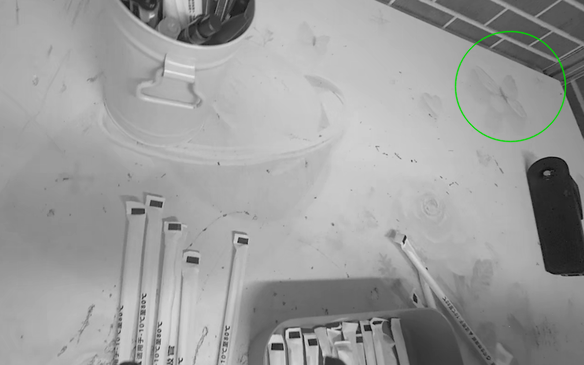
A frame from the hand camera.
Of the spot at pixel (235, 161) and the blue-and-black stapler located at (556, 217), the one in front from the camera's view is the spot at pixel (235, 161).
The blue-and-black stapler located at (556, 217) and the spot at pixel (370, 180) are 11.9 inches apart.
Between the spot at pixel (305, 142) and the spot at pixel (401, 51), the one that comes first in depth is the spot at pixel (305, 142).
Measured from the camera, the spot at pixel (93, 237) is 8.0 inches away.
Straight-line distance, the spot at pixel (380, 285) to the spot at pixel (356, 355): 2.9 inches.
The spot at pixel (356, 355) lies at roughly 11.1 inches from the camera.
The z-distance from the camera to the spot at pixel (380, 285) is 13.1 inches.
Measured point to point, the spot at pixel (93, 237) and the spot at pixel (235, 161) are 5.4 inches apart.
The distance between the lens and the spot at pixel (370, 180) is 14.8 inches.
